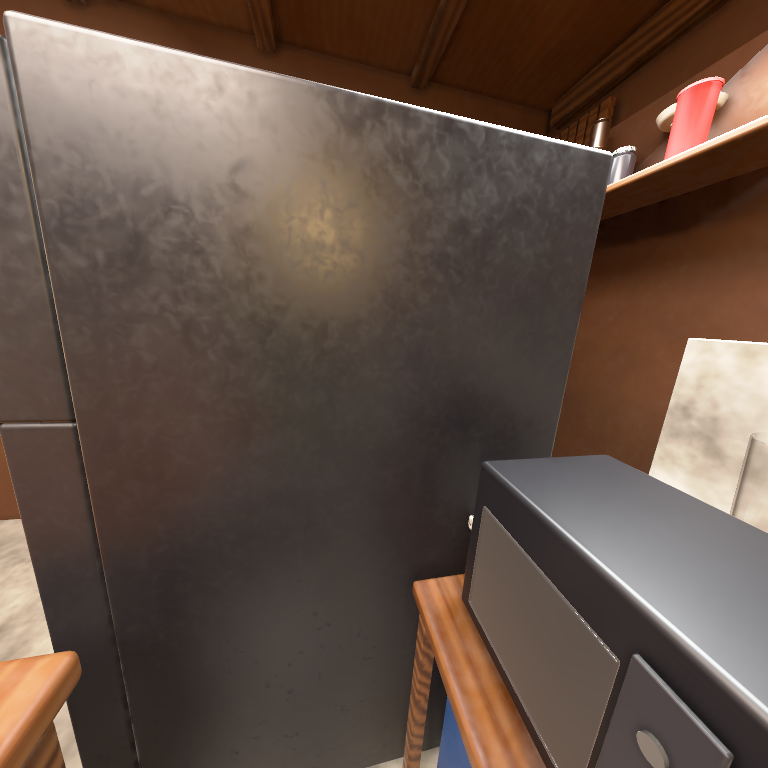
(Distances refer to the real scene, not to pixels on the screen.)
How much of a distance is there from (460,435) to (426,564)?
0.387 metres

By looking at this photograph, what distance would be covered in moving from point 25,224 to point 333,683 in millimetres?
1257

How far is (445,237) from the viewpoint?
614 millimetres

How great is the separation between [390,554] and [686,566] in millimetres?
588

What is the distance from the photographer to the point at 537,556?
47.2 centimetres

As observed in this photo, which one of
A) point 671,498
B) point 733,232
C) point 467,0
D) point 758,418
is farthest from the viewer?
point 467,0

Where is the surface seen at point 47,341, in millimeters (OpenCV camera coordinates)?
(-594, -75, 513)

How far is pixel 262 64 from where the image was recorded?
166.1 centimetres

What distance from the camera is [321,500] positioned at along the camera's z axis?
2.276 feet

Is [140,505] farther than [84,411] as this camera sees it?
Yes

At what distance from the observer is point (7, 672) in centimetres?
46.6

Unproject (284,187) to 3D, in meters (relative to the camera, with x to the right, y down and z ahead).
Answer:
(-0.182, -0.360, 0.532)

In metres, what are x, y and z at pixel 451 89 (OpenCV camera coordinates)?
(0.440, -1.921, 1.895)

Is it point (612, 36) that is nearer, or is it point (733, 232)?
point (733, 232)

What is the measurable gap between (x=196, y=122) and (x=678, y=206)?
1.900 metres

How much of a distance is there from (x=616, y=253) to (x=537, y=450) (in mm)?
1484

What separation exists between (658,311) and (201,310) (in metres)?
1.887

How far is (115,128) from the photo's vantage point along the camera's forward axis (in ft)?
1.523

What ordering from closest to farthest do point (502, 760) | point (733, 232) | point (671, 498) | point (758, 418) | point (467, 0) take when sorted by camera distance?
point (502, 760) → point (671, 498) → point (758, 418) → point (733, 232) → point (467, 0)

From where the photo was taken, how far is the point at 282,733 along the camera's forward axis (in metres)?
0.838

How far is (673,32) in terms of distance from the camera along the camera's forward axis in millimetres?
1306

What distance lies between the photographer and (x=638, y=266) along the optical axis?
1493 millimetres
